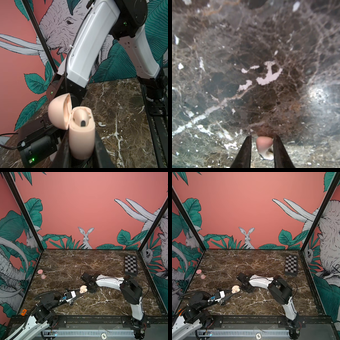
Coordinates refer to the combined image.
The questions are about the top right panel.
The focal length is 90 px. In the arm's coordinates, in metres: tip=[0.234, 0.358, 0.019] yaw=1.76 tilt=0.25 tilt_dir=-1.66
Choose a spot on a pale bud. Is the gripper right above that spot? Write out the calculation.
Pale bud: at (264, 146)
Where the gripper would land: (261, 139)
Offset right in the image ≈ 0.004 m
Offset up in the image ≈ -0.008 m
Image right, in the arm's axes = (cos(yaw), sin(yaw)) = (cos(1.76), sin(1.76)) = (-0.188, 0.982)
Image up, in the arm's axes = (-sin(yaw), cos(yaw)) = (-0.982, -0.188)
Move = offset right × image right + offset up × image up = 0.004 × (-0.188, 0.982) + (-0.008) × (-0.982, -0.188) = (0.007, 0.005) m
Target = tip + move = (0.234, 0.358) + (0.007, 0.005) = (0.241, 0.363) m
Length of the move = √(0.007² + 0.005²) = 0.009 m
Lined up (within 0.02 m)? 0.009 < 0.02, so yes
